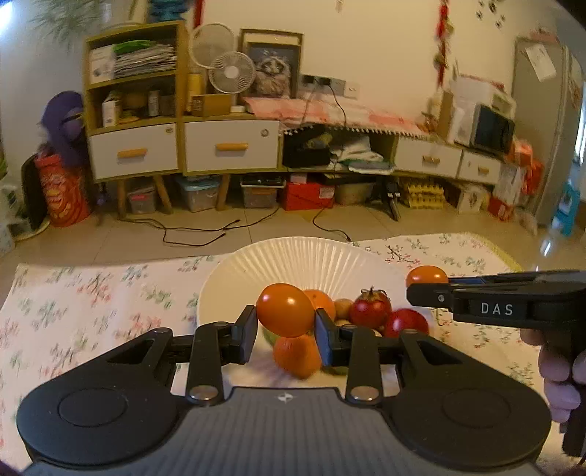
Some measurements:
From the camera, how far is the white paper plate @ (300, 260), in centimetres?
~29.5 cm.
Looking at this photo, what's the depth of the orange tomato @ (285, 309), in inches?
~5.5 in.
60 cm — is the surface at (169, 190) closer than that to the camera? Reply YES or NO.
NO.
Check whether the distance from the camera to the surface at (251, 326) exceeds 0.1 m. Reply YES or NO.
YES.
